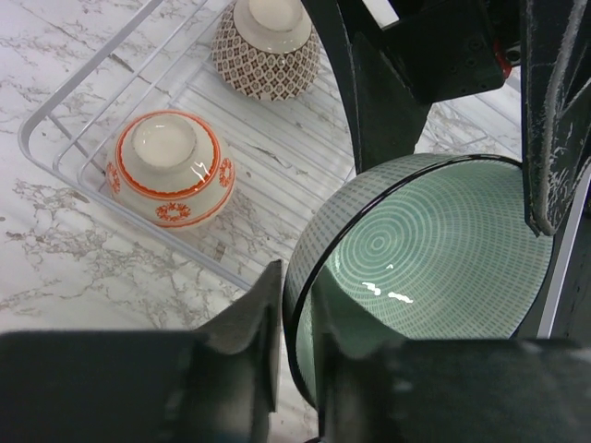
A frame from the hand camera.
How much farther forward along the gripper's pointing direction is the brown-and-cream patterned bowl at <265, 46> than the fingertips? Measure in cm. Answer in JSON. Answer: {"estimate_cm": 25}
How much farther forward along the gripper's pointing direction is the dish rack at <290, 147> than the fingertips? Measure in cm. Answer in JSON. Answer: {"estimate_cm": 23}
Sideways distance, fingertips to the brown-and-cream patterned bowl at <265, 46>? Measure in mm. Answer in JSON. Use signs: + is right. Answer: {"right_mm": -30}
